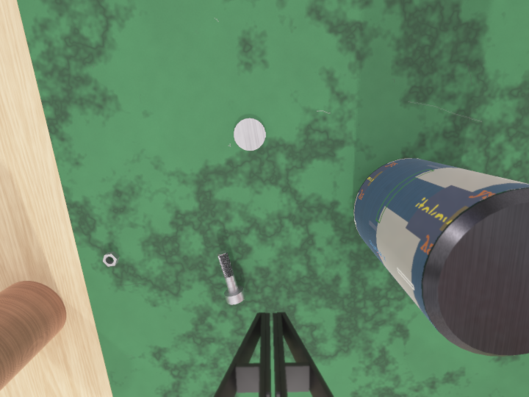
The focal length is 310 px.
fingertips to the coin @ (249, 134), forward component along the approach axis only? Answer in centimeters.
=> 10.9 centimeters
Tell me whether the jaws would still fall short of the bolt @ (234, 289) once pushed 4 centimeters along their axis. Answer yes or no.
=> Yes
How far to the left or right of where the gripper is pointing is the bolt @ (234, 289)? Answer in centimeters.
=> Left by 2.7 centimeters
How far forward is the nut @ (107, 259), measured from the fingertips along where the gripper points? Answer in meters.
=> 0.110 meters
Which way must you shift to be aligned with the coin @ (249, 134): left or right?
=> Left
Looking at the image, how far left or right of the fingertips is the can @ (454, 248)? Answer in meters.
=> Right by 0.069 meters
